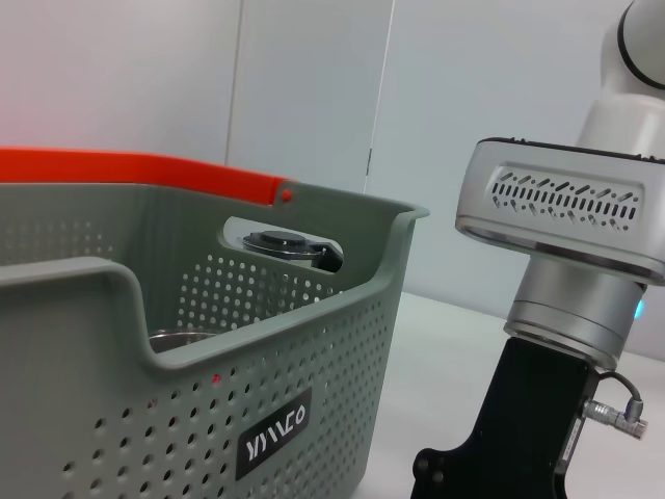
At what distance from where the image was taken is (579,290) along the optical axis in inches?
12.23

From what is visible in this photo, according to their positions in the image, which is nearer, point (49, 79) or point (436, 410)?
point (49, 79)

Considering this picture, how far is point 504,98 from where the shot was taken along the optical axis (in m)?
0.88

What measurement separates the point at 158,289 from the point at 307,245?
0.16 m

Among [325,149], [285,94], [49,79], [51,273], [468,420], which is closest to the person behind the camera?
[51,273]

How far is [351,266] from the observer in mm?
455

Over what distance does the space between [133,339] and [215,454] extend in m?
0.08

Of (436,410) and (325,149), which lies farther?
(325,149)

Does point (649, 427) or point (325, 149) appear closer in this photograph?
point (649, 427)

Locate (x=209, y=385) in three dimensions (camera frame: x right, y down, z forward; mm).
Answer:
(-42, 48, 230)

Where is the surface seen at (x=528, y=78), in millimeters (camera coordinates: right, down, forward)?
(274, -237, 862)

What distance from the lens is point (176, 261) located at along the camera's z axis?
20.41 inches

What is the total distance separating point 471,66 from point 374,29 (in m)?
0.15

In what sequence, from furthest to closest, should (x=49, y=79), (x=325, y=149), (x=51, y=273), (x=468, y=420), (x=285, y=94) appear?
(x=325, y=149) > (x=285, y=94) > (x=468, y=420) > (x=49, y=79) > (x=51, y=273)

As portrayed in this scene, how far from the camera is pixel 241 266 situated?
0.50 meters

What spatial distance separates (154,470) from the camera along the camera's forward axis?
21.6cm

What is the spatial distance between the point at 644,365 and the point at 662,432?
0.21 metres

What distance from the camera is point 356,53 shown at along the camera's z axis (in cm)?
87.6

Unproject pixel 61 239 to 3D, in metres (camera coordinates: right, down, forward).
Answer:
(-0.188, -0.010, 0.456)

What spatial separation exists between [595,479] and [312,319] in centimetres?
32.7

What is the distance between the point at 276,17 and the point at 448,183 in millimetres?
369

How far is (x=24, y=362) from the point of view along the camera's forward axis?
0.16 meters

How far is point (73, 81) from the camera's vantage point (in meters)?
0.48
